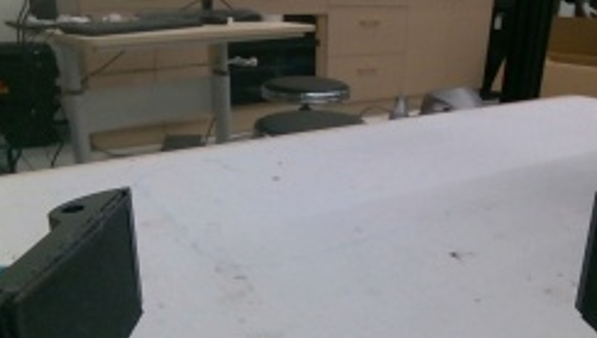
<question>I need to know which of the spot at (338, 91) and the spot at (453, 94) is farther from the camera.</question>
<answer>The spot at (453, 94) sits farther back.</answer>
<question>How far off is the spot at (6, 204) from whoever took this picture?</question>
<answer>The camera is 35 centimeters from the spot at (6, 204).</answer>
<question>At what distance from the camera does the spot at (155, 172) appear?</question>
<answer>About 41 centimeters.</answer>
